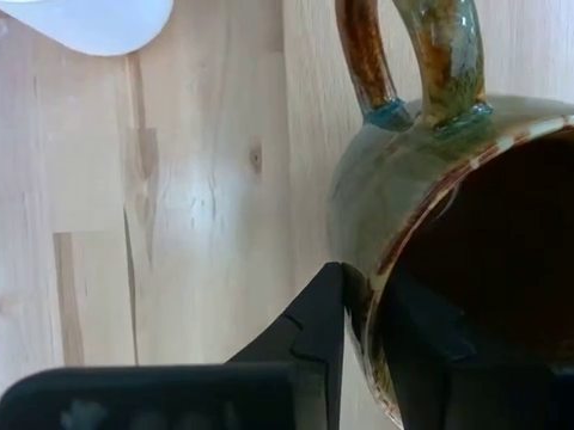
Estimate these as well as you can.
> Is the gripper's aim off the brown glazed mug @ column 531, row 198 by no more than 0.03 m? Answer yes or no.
no
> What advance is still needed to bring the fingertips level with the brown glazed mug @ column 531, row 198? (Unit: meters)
It's 0.04 m.
